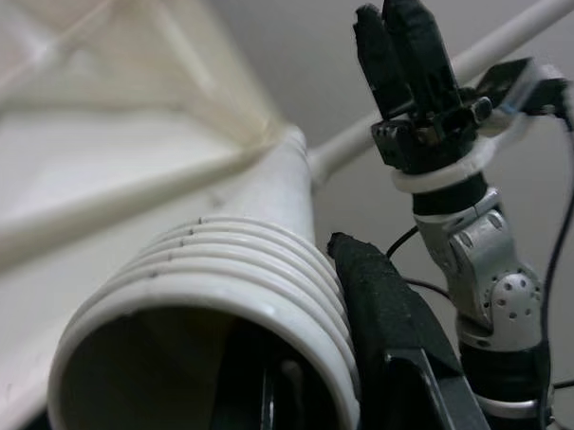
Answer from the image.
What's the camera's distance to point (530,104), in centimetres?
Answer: Roughly 21.0 cm
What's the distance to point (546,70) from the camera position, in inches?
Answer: Roughly 8.2 in
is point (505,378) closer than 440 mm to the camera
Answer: Yes
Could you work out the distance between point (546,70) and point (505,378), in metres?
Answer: Roughly 0.196 m
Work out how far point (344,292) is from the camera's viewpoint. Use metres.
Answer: Roughly 0.072 m
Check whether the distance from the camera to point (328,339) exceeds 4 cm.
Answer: Yes
